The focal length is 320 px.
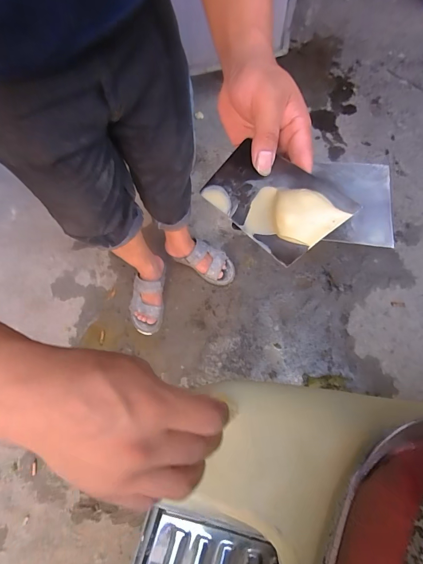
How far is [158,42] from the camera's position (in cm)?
47.6

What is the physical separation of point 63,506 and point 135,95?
103.0 centimetres

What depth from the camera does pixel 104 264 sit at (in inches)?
43.94

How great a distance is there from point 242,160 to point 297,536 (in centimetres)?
31.2

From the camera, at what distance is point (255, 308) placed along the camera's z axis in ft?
3.377

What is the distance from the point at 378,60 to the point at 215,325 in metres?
1.369

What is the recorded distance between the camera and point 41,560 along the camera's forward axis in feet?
2.758

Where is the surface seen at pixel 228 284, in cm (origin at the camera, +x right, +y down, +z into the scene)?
(5.7, 0.8, 106.7)

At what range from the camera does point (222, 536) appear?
0.326 metres

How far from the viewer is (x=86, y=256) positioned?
3.682 feet

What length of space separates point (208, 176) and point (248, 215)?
1.028 metres

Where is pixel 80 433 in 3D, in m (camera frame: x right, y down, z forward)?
(-0.071, 0.083, 0.174)

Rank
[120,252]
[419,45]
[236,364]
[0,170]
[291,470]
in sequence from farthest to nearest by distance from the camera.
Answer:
[419,45], [0,170], [236,364], [120,252], [291,470]

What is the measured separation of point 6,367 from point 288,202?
0.749ft

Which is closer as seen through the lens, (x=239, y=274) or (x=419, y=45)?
(x=239, y=274)

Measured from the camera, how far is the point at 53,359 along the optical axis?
0.187 m

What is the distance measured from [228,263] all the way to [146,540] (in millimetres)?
802

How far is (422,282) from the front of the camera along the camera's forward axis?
103.7cm

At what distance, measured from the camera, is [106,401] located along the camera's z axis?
0.587ft

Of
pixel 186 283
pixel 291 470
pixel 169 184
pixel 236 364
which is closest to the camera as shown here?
pixel 291 470

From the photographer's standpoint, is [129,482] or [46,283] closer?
[129,482]

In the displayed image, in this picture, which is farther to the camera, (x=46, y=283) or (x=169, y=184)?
(x=46, y=283)

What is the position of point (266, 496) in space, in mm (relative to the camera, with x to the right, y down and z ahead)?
(40, 156, 233)
